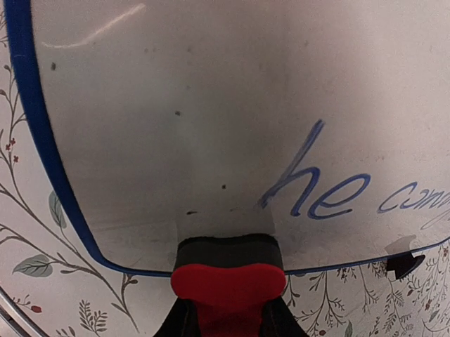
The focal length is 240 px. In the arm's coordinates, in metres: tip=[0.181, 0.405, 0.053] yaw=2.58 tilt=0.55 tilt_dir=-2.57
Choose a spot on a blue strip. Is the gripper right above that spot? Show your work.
Blue strip: at (39, 133)
Where the gripper would land: (229, 289)
Error right in the image ≈ -0.057 m
Error up in the image ≈ 0.059 m
Image right, in the arm's axes = (cos(yaw), sin(yaw)) = (cos(2.58), sin(2.58)) = (-0.846, 0.533)
Image up, in the arm's axes = (-sin(yaw), cos(yaw)) = (-0.533, -0.846)
Move = error right × image right + error up × image up = -0.057 × (-0.846, 0.533) + 0.059 × (-0.533, -0.846) = (0.017, -0.080) m
Goal = tip + move = (0.181, 0.405) + (0.017, -0.080) = (0.198, 0.325) m
Length of the move = √(0.017² + (-0.080)²) = 0.082 m
Lined up (within 0.02 m)? 0.082 ≥ 0.02, so no
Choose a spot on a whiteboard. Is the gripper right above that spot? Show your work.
Whiteboard: at (290, 121)
Where the gripper would land: (229, 289)
Error right in the image ≈ 0.003 m
Error up in the image ≈ 0.060 m
Image right, in the arm's axes = (cos(yaw), sin(yaw)) = (cos(2.58), sin(2.58)) = (-0.846, 0.533)
Image up, in the arm's axes = (-sin(yaw), cos(yaw)) = (-0.533, -0.846)
Move = error right × image right + error up × image up = 0.003 × (-0.846, 0.533) + 0.060 × (-0.533, -0.846) = (-0.035, -0.049) m
Goal = tip + move = (0.181, 0.405) + (-0.035, -0.049) = (0.146, 0.356) m
Length of the move = √((-0.035)² + (-0.049)²) = 0.060 m
Lined up (within 0.02 m)? 0.060 ≥ 0.02, so no
